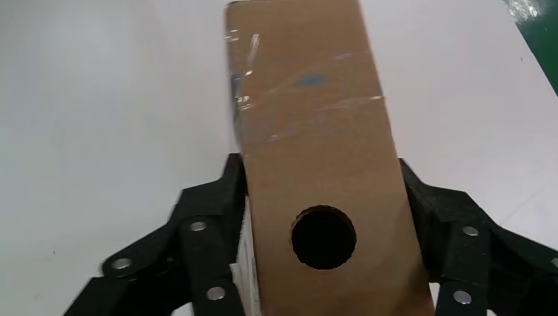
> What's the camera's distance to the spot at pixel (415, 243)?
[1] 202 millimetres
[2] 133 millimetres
2
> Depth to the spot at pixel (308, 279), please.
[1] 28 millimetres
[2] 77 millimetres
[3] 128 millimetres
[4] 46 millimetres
3
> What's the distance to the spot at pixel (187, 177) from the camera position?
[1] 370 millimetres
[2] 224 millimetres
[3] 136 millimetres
1
